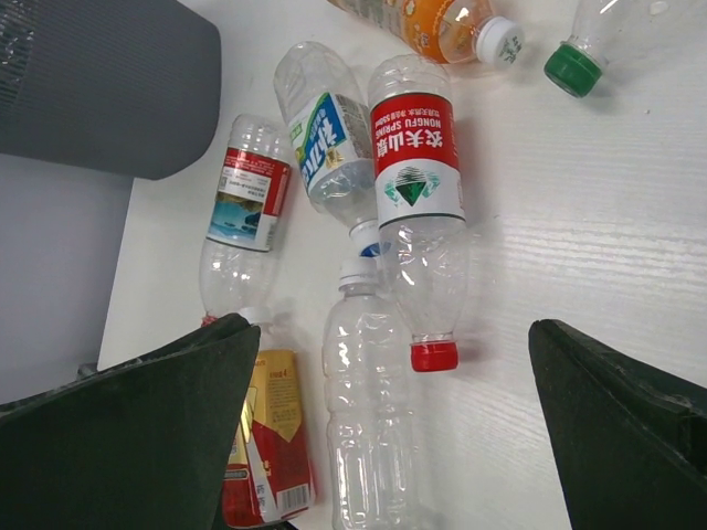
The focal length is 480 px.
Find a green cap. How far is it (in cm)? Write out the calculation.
Position in the image: (570, 69)
Opposite edges: (551, 55), (594, 85)
Span in the image = √((594 − 551)² + (85 − 55)²) = 52 px
Physical span ≈ 3.1 cm
Depth = focal length × physical span / span in the image = 480 × 3.1 / 52 = 28.6 cm
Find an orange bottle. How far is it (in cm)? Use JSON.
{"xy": [453, 30], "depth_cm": 32.8}
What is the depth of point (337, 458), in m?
0.331
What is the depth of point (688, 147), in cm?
27.5
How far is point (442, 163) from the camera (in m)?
0.327
